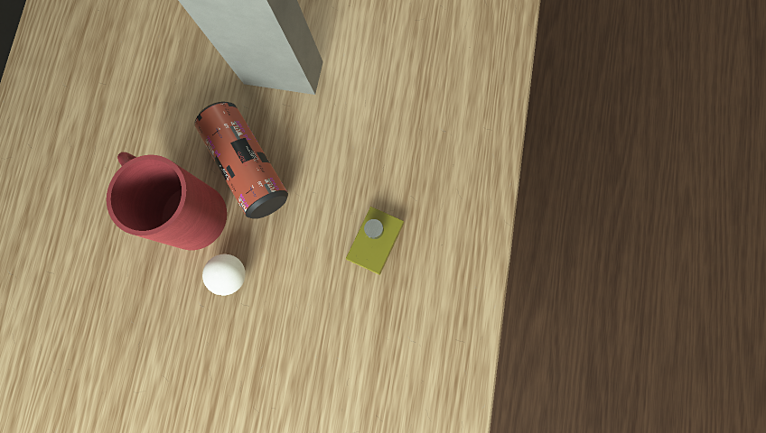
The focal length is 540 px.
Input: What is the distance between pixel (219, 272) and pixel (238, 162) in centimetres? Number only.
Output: 12
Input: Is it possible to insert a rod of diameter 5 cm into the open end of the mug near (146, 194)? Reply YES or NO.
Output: YES
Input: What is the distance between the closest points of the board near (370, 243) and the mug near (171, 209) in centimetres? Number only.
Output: 15
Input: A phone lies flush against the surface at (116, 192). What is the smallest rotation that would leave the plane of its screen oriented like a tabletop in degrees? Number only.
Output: 89
